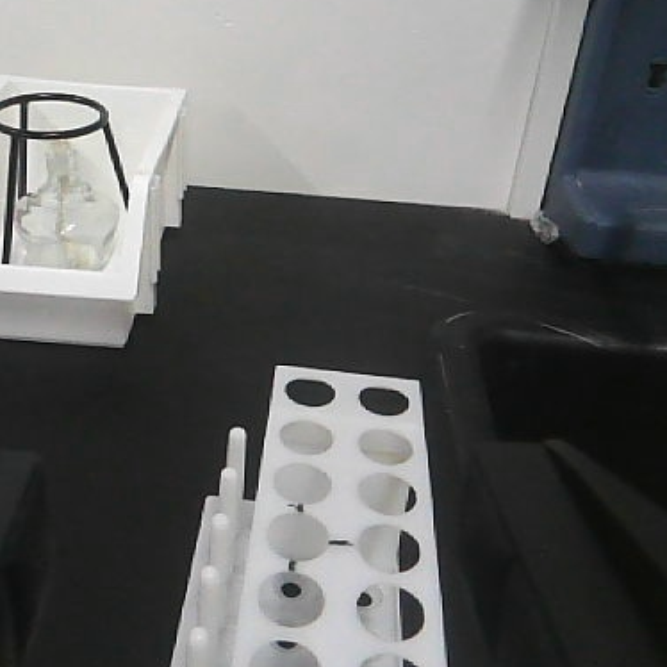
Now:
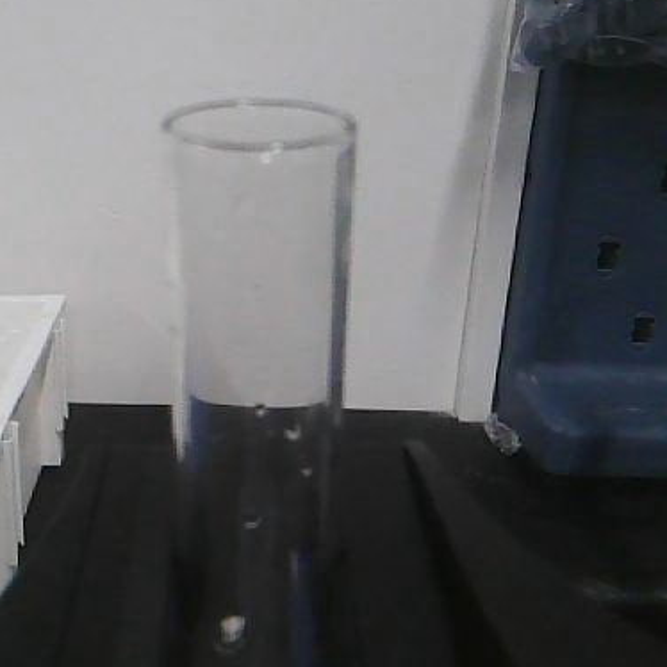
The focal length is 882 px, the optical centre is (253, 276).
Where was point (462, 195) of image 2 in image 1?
[533, 16]
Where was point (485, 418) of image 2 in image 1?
[533, 215]
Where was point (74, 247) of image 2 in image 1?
[192, 50]
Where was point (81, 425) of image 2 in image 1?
[194, 201]
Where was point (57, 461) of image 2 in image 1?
[177, 223]
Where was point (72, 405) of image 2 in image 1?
[187, 186]
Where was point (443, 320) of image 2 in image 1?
[505, 129]
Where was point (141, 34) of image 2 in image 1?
out of view
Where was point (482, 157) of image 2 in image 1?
out of view
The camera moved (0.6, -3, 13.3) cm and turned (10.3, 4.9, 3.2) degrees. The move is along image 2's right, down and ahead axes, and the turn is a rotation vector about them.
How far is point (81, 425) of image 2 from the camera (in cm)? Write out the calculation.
Same point in image 1: (194, 201)
Lens distortion: small
With the camera's turn undone = (194, 201) rotated by (-10.3, -4.9, -3.2) degrees = (118, 366)
Shift in y = 366 - 425 = -59 px
Pixels from centre = 366 - 276 = 90 px
Depth = (focal length · move down - pixels from centre · move ahead) / shift = (882 · (-3) - 90 · 13.3) / (-59) = (-2646 - 1197) / (-59) = -3843 / (-59) = 65.1 cm
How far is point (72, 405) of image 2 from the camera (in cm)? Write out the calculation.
Same point in image 1: (187, 186)
Lens distortion: small
With the camera's turn undone = (187, 186) rotated by (-10.3, -4.9, -3.2) degrees = (110, 351)
Shift in y = 351 - 405 = -54 px
Pixels from centre = 351 - 276 = 75 px
Depth = (focal length · move down - pixels from centre · move ahead) / shift = (882 · (-3) - 75 · 13.3) / (-54) = (-2646 - 997.5) / (-54) = -3643.5 / (-54) = 67.5 cm
